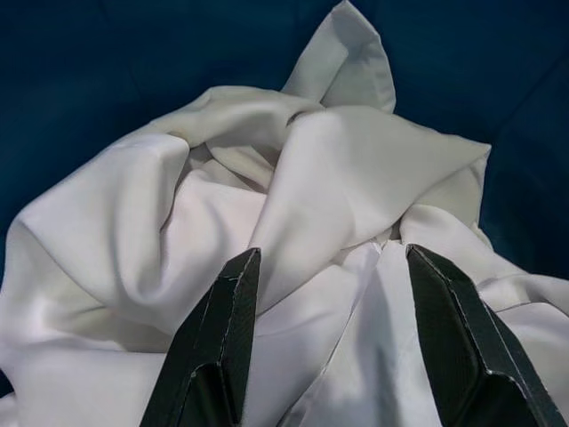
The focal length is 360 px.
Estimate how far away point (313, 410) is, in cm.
11.6
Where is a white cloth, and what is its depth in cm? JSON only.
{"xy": [293, 205], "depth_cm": 14.2}
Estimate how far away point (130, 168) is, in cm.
13.7
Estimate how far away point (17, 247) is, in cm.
12.6
